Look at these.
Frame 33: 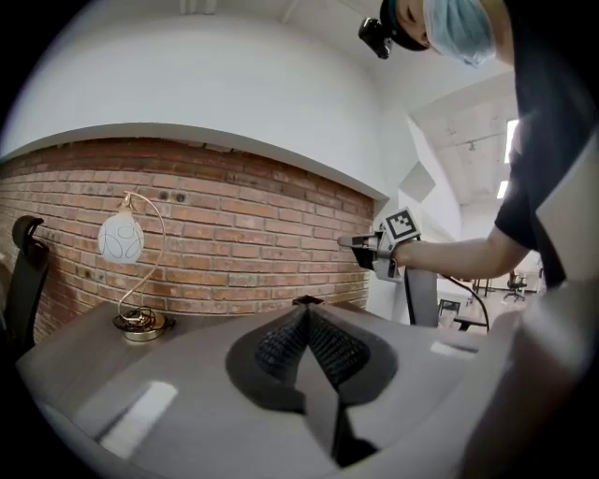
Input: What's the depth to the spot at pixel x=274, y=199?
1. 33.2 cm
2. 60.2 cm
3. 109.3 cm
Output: 2
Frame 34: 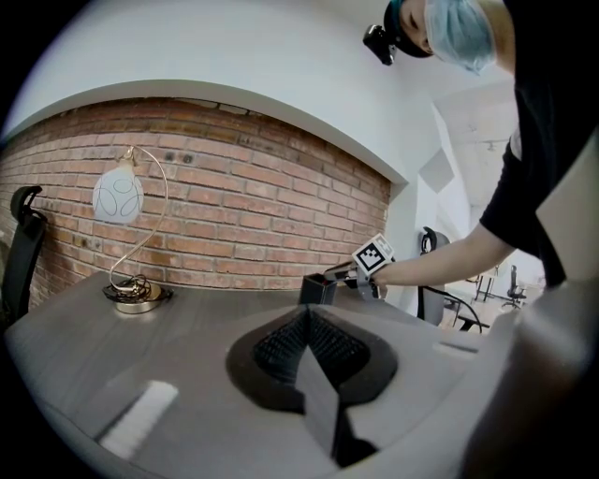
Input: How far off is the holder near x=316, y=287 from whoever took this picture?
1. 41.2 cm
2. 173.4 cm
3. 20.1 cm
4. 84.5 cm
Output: 1
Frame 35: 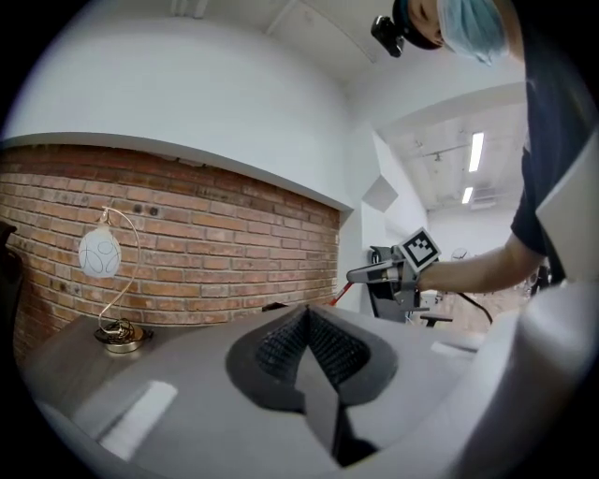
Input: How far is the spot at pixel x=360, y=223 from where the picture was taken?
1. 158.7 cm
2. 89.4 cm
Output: 2
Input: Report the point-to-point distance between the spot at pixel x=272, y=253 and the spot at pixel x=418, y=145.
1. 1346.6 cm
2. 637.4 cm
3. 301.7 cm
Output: 3
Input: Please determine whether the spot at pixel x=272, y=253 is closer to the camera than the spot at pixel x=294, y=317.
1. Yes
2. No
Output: 2
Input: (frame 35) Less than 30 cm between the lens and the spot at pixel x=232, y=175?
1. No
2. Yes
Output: 1
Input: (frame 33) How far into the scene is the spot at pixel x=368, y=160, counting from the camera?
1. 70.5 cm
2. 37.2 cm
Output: 1
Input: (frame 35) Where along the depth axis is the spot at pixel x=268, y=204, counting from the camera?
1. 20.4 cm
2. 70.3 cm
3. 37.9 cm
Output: 2
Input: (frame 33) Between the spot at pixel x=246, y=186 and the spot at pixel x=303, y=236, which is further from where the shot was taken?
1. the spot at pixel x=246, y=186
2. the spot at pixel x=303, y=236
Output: 2
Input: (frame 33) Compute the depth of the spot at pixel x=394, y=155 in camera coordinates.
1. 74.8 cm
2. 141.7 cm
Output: 1
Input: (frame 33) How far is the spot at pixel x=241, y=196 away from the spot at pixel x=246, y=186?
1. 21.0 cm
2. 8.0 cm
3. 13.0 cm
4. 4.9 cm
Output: 4
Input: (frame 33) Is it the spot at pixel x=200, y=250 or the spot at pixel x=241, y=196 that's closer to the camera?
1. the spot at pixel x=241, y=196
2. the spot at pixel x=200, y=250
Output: 2
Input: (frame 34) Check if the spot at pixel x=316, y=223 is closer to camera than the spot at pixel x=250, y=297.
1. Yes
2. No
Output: 2
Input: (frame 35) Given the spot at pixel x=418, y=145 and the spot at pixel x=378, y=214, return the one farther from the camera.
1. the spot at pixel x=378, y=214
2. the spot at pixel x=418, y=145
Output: 2
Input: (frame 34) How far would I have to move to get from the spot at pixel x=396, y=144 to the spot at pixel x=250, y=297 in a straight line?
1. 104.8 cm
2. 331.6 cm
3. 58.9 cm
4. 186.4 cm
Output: 1
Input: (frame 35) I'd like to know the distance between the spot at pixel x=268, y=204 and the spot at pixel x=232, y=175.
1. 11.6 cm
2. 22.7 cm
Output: 2
